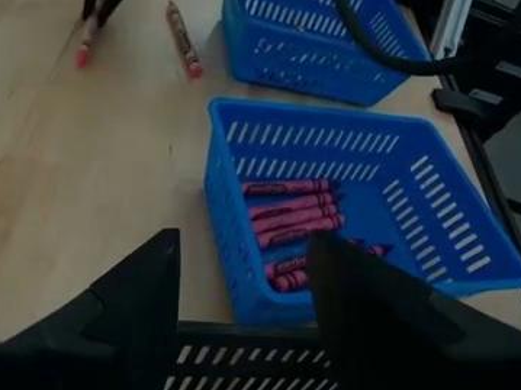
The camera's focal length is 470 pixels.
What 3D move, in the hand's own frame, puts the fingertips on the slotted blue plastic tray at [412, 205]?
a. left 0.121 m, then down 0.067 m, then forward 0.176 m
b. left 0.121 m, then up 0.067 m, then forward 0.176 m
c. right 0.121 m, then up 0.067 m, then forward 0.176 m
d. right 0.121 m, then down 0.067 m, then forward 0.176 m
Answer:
d.
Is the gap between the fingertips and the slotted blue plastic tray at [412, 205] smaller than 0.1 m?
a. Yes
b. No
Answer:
b.
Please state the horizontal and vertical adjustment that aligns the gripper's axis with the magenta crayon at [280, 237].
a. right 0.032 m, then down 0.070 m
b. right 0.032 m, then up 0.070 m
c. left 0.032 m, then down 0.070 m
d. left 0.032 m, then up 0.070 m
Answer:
a.
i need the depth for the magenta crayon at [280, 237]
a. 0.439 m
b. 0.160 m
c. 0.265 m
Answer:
c.
